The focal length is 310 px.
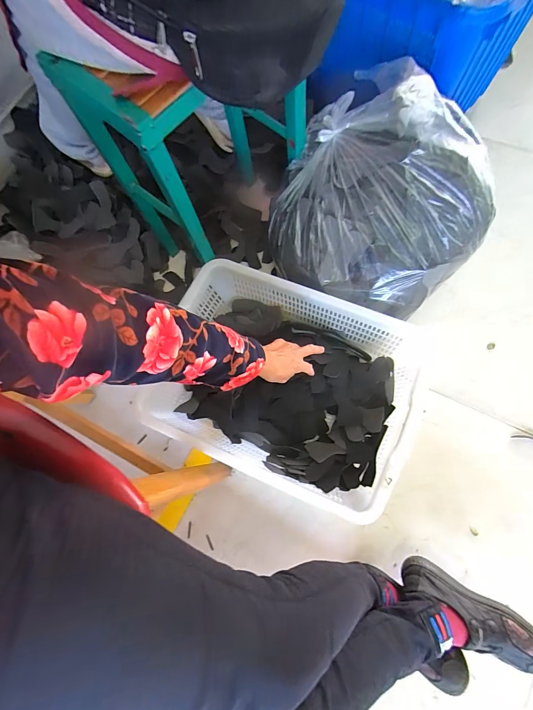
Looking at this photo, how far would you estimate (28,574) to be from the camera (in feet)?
0.796

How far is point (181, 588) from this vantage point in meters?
0.275

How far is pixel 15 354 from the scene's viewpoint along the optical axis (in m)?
0.206

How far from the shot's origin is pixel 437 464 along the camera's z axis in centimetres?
70.2

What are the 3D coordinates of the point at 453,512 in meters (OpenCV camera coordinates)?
(0.418, 0.358, 0.664)

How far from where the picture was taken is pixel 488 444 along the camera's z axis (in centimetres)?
68.8

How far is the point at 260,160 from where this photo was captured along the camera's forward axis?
96.4 centimetres

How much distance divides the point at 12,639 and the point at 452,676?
2.079 feet

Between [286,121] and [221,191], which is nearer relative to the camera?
[286,121]

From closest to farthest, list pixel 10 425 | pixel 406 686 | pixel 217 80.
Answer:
1. pixel 10 425
2. pixel 217 80
3. pixel 406 686

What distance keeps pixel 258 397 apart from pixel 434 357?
1.308ft

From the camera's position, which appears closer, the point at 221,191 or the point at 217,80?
the point at 217,80

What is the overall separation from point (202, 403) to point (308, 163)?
0.601 metres

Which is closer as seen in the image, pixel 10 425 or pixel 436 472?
pixel 10 425

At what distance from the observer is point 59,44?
0.462 meters

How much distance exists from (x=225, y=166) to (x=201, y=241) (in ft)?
1.371

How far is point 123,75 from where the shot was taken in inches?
18.21

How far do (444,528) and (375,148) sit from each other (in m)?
0.809

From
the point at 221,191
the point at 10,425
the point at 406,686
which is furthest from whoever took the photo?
the point at 221,191

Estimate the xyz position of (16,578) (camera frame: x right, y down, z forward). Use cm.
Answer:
(-19.4, 17.6, 23.9)

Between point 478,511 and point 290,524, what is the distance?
0.419 meters

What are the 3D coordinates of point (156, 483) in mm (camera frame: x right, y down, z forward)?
(-165, 196, 463)

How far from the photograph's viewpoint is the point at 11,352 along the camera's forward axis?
20.4cm
